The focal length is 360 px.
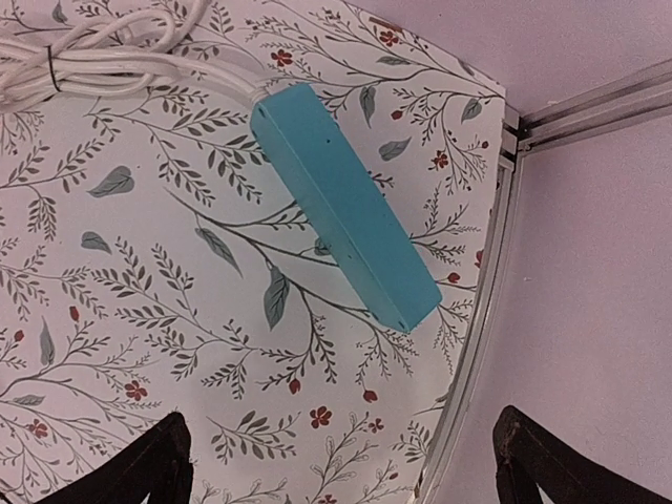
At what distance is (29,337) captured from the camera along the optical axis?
0.562 ft

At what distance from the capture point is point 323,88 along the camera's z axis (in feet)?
0.784

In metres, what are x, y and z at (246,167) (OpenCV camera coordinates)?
(-0.059, -0.053, 0.221)

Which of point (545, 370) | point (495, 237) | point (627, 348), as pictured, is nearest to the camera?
point (627, 348)

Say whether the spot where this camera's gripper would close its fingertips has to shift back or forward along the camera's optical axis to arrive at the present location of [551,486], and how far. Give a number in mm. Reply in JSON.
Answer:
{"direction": "back", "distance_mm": 34}

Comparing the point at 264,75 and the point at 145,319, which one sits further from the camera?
the point at 264,75

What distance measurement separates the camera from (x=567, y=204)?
28.5 centimetres

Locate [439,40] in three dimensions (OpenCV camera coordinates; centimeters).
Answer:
(8.8, -18.1, 26.4)

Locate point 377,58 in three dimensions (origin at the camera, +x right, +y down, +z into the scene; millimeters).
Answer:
(31, -151, 253)

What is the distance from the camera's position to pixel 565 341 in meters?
0.248

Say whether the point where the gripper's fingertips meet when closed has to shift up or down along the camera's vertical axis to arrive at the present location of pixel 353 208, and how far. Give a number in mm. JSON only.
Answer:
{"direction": "up", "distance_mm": 75}

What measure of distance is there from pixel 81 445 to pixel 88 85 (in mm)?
246

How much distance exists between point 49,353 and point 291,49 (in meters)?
0.270

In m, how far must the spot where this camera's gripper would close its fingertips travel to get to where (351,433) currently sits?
0.169

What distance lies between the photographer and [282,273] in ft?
0.748

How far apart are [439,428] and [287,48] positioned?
1.069 ft

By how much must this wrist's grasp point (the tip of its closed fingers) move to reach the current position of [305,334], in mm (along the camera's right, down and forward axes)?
(-23, 3, 139)

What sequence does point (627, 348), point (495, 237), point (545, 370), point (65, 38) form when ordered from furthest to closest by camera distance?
point (495, 237) > point (545, 370) > point (627, 348) > point (65, 38)

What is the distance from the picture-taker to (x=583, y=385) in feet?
0.713

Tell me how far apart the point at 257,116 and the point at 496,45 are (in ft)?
0.684

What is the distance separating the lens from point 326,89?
0.239 meters

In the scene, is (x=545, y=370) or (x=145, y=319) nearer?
(x=145, y=319)

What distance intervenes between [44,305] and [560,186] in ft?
1.422

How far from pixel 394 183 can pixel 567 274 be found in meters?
0.174

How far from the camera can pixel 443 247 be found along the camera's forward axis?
0.877ft

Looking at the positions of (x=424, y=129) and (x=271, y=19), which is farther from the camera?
(x=424, y=129)

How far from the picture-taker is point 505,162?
0.317m
